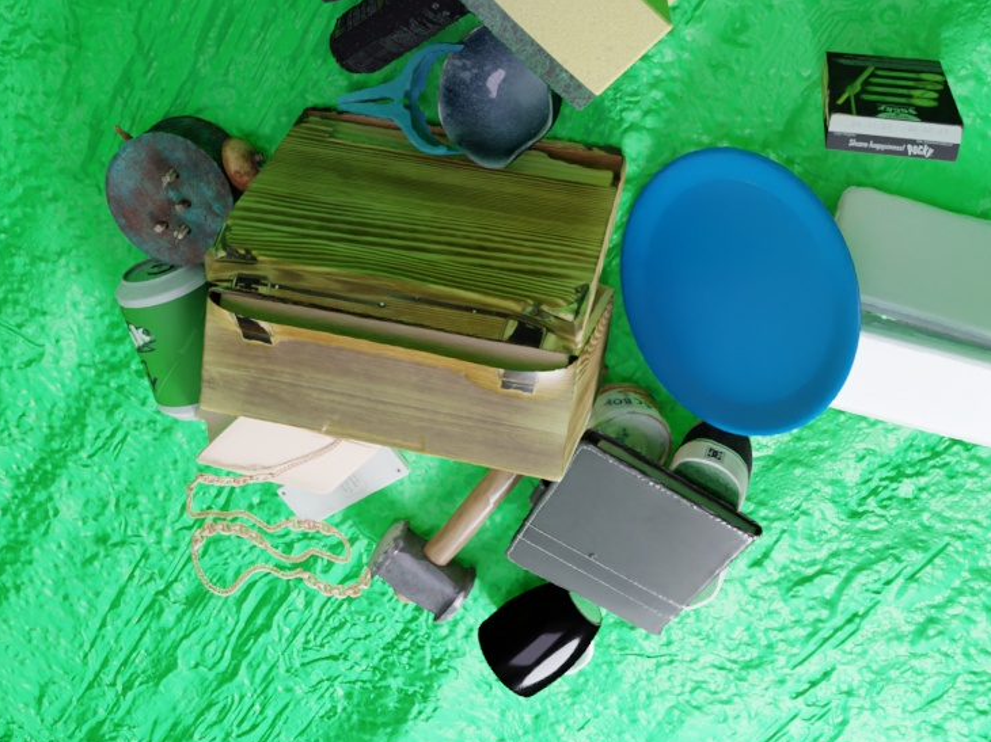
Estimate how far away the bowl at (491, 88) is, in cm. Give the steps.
Edge pixels: (446, 57), (537, 141)
Real size ≈ 9.6 cm
Size in pixels = sqrt((537 - 446)^2 + (141 - 57)^2) = 124 px
Focal length ≈ 1250 px
Distance = focal length * real size / size in pixels = 1250 * 9.6 / 124 = 96.8 cm
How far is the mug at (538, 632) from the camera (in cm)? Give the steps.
Edge pixels: (500, 681), (598, 622)
Real size ≈ 10.9 cm
Size in pixels = sqrt((598 - 500)^2 + (681 - 622)^2) = 114 px
Distance = focal length * real size / size in pixels = 1250 * 10.9 / 114 = 119.5 cm
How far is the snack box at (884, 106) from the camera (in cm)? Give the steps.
Edge pixels: (823, 109), (959, 110)
Real size ≈ 9.3 cm
Size in pixels = sqrt((959 - 823)^2 + (110 - 109)^2) = 136 px
Distance = focal length * real size / size in pixels = 1250 * 9.3 / 136 = 85.5 cm
